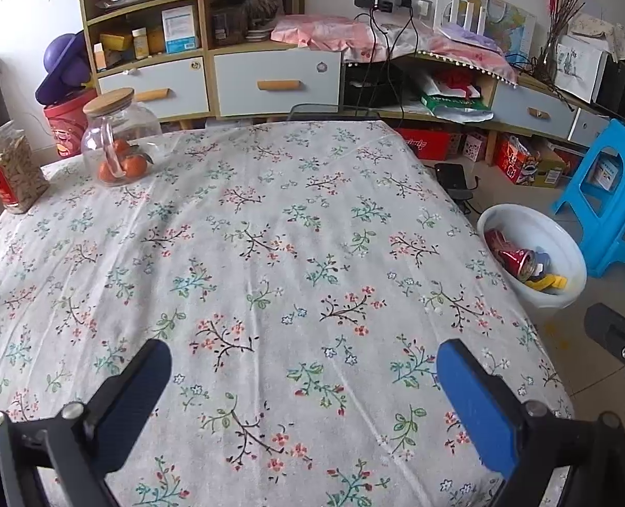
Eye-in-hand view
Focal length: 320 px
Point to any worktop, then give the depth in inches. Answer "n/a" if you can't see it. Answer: (263, 259), 12 inches
